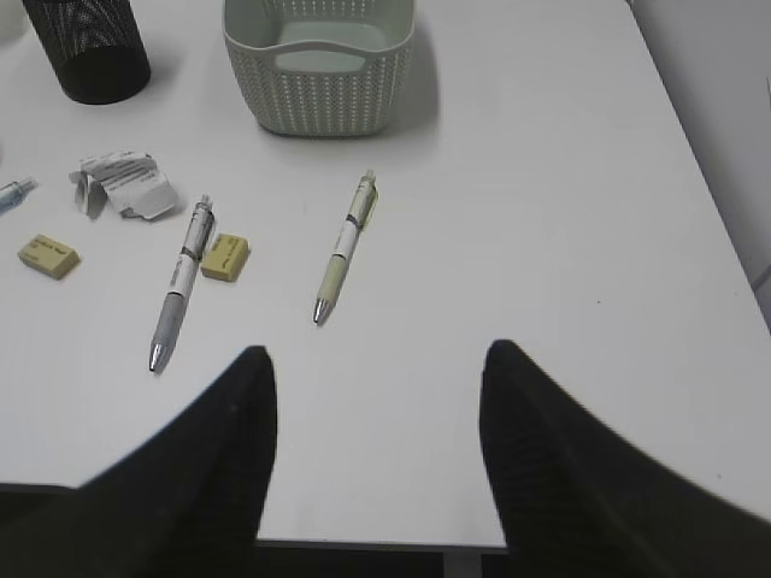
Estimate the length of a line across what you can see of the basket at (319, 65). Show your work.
Physical size ≈ 13.3 cm
Edges: (233, 68), (407, 68)
Size in pixels = 407 − 233 = 174 px
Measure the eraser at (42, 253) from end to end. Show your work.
Physical size ≈ 3.4 cm
Edges: (26, 245), (71, 268)
Size in pixels = √((71 − 26)² + (268 − 245)²) = 51 px
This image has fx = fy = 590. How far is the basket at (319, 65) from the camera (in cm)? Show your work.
Depth = focal length × physical size ÷ size in pixels = 590 × 13.3 ÷ 174 = 45.1 cm
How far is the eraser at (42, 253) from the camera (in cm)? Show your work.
Depth = focal length × physical size ÷ size in pixels = 590 × 3.4 ÷ 51 = 39.3 cm
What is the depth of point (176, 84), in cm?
53.4
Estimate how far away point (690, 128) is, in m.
0.54
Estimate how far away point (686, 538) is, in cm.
6.0
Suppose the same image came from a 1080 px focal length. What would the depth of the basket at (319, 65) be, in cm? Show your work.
Depth = focal length × physical size ÷ size in pixels = 1080 × 13.3 ÷ 174 = 82.6 cm
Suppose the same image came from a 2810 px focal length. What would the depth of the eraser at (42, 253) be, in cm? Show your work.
Depth = focal length × physical size ÷ size in pixels = 2810 × 3.4 ÷ 51 = 187.3 cm
